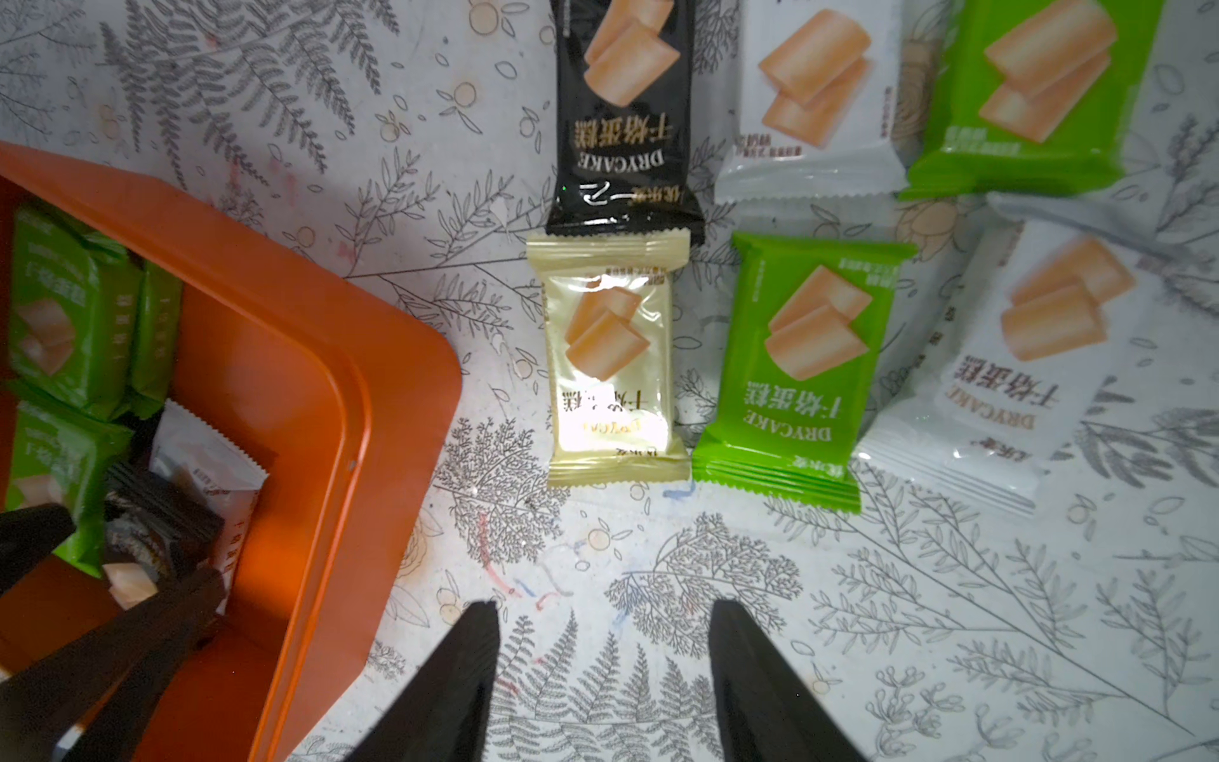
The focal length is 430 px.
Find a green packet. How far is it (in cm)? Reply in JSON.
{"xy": [814, 289], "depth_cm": 13.1}
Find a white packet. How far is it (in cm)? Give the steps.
Location: (819, 61)
Opposite edges: (737, 101), (895, 97)
Span in pixels = sqrt((895 - 737)**2 + (101 - 97)**2) = 158 px
Physical span ~ 4.3 cm
Distance from the camera = focal length * physical span / span in pixels = 430 * 4.3 / 158 = 11.7 cm
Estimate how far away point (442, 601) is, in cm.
19.5
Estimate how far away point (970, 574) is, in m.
0.150
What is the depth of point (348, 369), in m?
0.121
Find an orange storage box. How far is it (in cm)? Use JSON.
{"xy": [345, 363], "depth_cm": 12.1}
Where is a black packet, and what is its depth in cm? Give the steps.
Location: (624, 147)
Opposite edges: (557, 122), (689, 122)
Span in pixels = 689 - 557 = 132 px
Physical span ~ 4.1 cm
Distance from the camera = focal length * physical span / span in pixels = 430 * 4.1 / 132 = 13.4 cm
